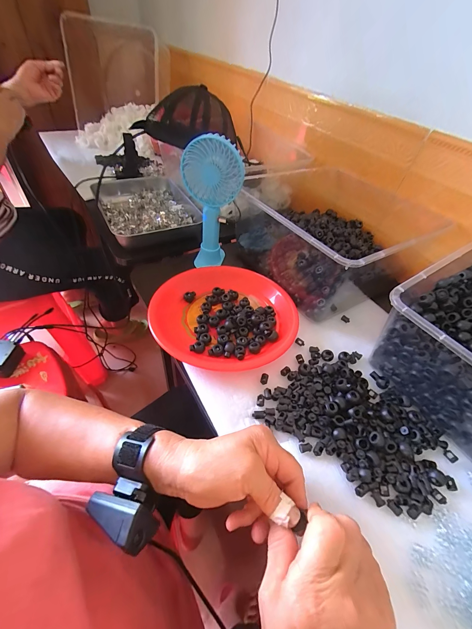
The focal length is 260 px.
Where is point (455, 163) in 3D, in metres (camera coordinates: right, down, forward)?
(0.365, -0.252, 0.441)

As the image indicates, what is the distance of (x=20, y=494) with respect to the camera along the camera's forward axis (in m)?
0.226

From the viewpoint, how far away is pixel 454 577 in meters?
0.245

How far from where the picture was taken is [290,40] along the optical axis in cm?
67.8

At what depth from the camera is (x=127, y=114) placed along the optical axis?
91.2cm

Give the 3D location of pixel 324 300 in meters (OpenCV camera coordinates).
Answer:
(0.142, -0.022, 0.423)

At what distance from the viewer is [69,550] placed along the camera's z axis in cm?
21.9

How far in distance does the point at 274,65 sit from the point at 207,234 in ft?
2.052

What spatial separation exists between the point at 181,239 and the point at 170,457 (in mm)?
450

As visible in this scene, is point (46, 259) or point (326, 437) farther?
point (46, 259)

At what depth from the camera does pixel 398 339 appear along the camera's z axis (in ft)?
1.100

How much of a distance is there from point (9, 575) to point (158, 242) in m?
0.500

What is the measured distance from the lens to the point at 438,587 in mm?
239

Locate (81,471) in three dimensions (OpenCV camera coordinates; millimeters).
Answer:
(-159, 163, 273)

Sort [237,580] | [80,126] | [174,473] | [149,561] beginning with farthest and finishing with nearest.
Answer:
1. [80,126]
2. [237,580]
3. [149,561]
4. [174,473]

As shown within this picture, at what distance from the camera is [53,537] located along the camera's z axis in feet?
0.702

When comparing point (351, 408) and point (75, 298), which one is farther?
point (75, 298)

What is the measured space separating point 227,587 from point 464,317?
89.6 centimetres

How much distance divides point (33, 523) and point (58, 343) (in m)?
0.783

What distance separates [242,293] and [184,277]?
4.25 inches

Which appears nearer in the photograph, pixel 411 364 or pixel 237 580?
pixel 411 364

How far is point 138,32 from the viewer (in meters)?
0.745

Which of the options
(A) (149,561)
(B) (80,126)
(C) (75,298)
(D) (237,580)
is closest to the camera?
(A) (149,561)
